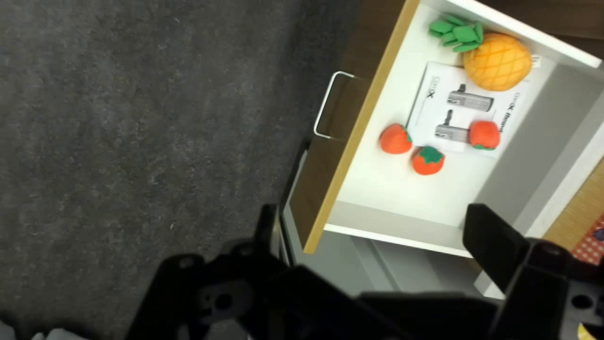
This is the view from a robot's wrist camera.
the spot at (122, 131) depth: 50.0in
Euclidean the printed sheet @ (441, 111)–the spot at (321, 63): 29.9in
closest to lens, the spot at (197, 14) or the printed sheet @ (441, 111): the printed sheet @ (441, 111)
the open drawer @ (392, 193) / the spot at (197, 14) distance: 35.8in
3D dist the spot at (36, 256) to the spot at (122, 131): 26.6in
